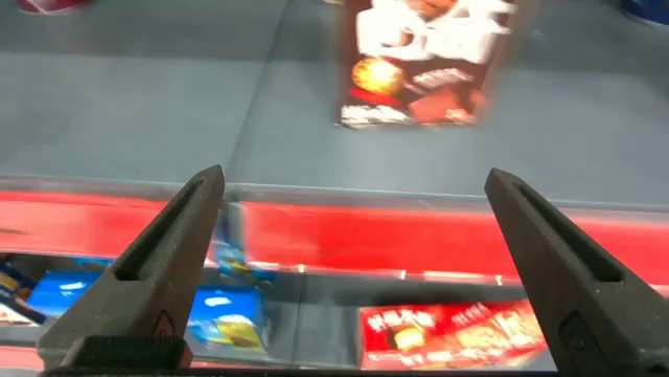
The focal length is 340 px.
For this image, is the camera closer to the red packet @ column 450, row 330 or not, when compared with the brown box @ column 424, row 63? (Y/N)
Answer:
N.
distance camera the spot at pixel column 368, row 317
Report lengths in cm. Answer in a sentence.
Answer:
Along the camera's viewing axis, the spot at pixel column 368, row 317 is 45.2 cm out.
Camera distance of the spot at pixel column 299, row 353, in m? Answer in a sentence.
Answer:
The spot at pixel column 299, row 353 appears at a camera distance of 0.508 m.
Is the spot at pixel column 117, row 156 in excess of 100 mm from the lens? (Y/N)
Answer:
Y.
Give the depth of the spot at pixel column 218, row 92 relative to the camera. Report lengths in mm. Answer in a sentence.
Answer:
Seen from the camera, the spot at pixel column 218, row 92 lies at a depth of 256 mm.
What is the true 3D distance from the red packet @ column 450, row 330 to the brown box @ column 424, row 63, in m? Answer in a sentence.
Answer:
The segment joining the red packet @ column 450, row 330 and the brown box @ column 424, row 63 has a length of 0.367 m.
